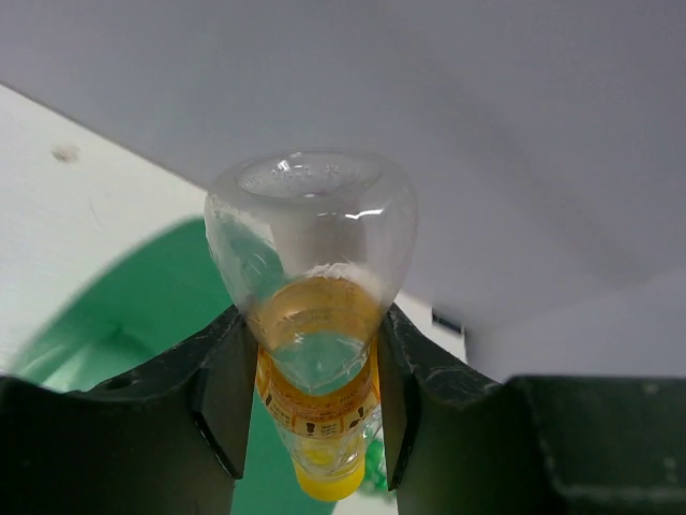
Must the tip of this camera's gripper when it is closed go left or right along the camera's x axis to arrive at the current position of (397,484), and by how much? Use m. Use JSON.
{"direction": "right", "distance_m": 0.020}

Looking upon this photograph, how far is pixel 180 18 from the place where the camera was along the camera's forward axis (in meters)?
0.42

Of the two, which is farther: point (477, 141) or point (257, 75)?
point (477, 141)

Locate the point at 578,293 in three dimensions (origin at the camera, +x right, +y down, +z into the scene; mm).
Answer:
(490, 64, 841)

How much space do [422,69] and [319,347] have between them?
1.389 ft

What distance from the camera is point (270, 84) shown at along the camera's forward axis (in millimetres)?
483

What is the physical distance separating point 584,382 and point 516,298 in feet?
3.00

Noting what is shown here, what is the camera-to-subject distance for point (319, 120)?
52.2cm

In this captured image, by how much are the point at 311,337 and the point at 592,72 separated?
0.50 meters

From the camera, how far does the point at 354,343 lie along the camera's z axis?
4.92 inches

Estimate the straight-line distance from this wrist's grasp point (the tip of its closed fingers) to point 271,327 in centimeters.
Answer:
2.6

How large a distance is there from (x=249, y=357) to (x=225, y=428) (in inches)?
1.05

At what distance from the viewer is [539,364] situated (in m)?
0.86

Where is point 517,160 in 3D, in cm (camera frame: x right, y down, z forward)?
(24.5, -13.6, 56.2)

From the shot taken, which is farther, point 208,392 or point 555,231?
point 555,231

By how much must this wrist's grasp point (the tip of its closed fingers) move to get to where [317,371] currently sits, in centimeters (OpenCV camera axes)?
(0.0, 1.6, -2.4)

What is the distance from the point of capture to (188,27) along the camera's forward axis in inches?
16.98

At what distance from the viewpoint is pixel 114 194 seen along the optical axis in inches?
20.73

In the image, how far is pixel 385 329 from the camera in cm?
12.0

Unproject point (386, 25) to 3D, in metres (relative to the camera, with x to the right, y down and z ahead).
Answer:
(0.052, -0.239, 0.422)

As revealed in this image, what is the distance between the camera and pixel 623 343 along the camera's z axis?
0.76m

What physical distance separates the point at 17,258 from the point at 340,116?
1.273 feet

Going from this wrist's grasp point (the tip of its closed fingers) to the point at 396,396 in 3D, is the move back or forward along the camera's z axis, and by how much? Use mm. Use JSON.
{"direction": "back", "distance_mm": 51}

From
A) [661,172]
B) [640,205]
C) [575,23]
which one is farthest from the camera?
[640,205]

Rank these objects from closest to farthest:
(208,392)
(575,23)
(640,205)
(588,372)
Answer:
(208,392)
(575,23)
(640,205)
(588,372)

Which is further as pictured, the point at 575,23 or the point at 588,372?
the point at 588,372

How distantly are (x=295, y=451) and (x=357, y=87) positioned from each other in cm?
42.8
